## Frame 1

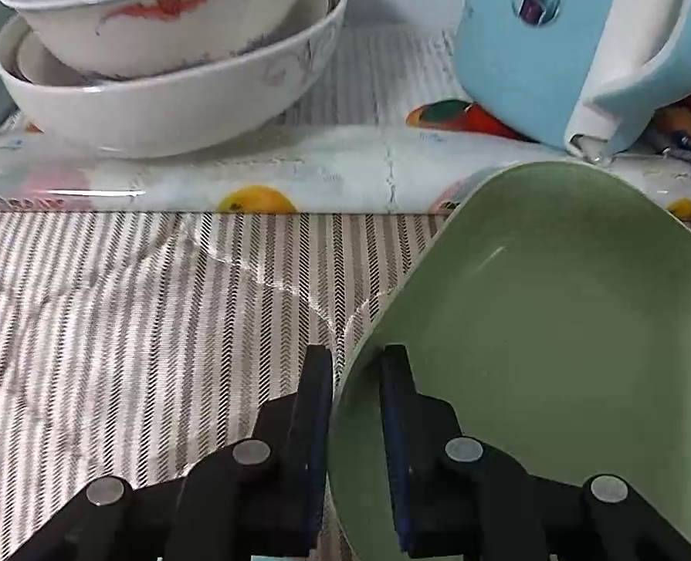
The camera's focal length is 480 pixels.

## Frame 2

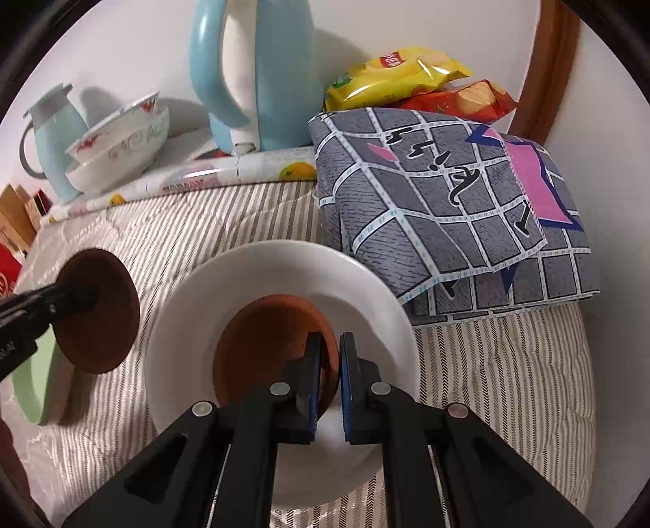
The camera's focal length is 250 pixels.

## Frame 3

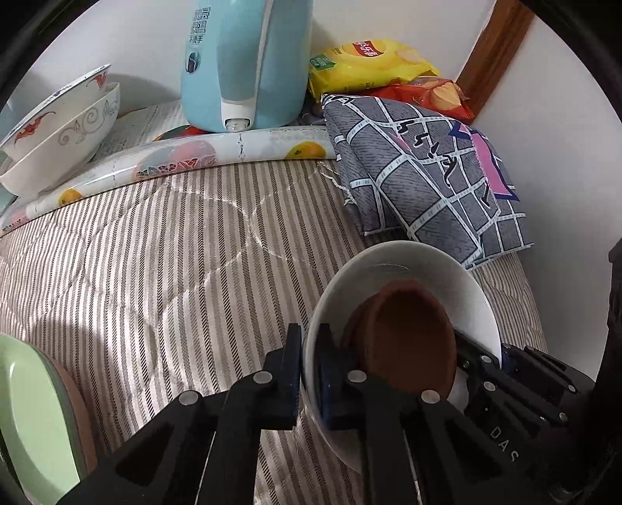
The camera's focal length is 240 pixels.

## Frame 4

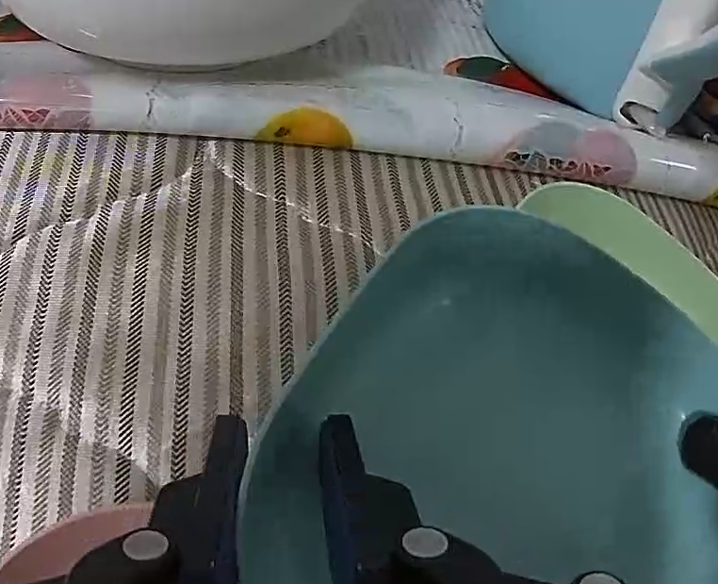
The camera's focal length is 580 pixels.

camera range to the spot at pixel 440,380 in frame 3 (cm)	10.8
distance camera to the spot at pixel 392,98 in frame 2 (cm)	22.6
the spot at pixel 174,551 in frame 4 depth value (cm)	7.5
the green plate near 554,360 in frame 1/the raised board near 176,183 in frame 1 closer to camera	green plate
